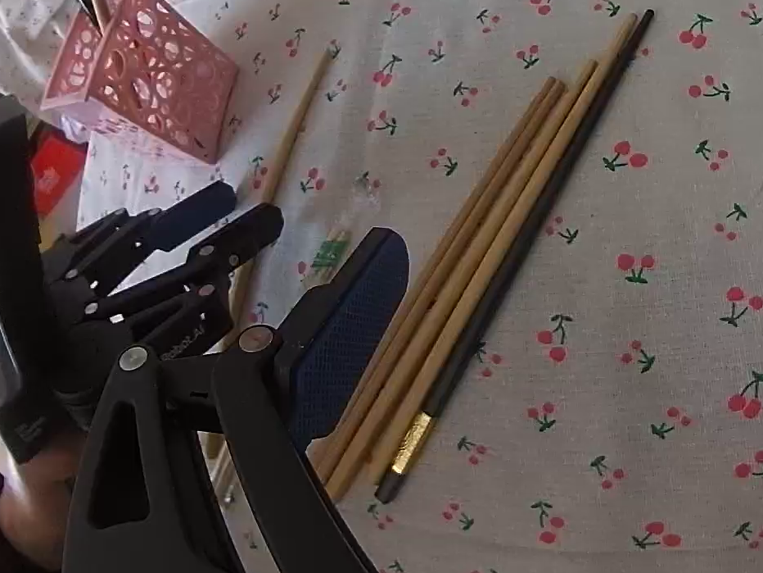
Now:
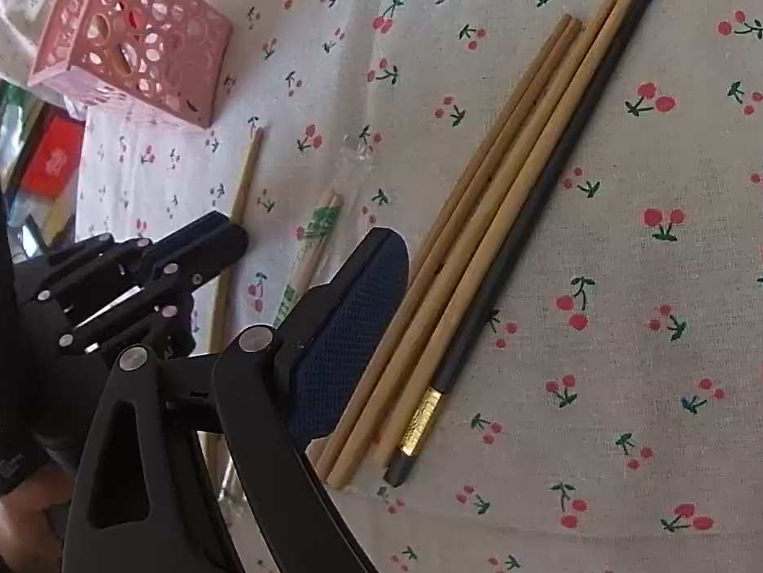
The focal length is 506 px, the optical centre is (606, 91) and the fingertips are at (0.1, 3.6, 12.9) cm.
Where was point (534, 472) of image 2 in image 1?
[515, 491]
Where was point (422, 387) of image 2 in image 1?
[413, 411]
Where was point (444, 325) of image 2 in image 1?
[435, 355]
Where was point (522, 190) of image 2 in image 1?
[509, 235]
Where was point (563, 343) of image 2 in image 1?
[544, 373]
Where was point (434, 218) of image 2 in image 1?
[428, 258]
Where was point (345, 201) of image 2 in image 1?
[351, 237]
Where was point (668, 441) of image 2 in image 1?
[639, 464]
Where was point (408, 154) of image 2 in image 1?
[405, 199]
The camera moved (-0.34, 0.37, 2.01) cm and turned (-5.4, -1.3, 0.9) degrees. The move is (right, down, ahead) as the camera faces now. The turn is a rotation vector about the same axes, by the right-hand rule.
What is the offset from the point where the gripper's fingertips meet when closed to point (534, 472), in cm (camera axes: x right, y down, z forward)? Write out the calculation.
In image 1: (515, 491)
Lens distortion: too large to triangulate
Estimated depth ≈ 14.0 cm
Right of the camera ≈ -2.5 cm
Down from the camera ≈ 13.4 cm
From the fingertips = (right, down, depth) − fingertips = (-2.5, 13.4, 14.0) − (0.1, 3.6, 12.9) = (-2.6, 9.8, 1.1) cm
Between the fingers? no
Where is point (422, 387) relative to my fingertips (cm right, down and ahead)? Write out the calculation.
In image 1: (413, 411)
Lens distortion: too large to triangulate
Estimated depth ≈ 15.1 cm
Right of the camera ≈ -6.6 cm
Down from the camera ≈ 10.6 cm
From the fingertips = (right, down, depth) − fingertips = (-6.6, 10.6, 15.1) − (0.1, 3.6, 12.9) = (-6.7, 7.0, 2.2) cm
Between the fingers? no
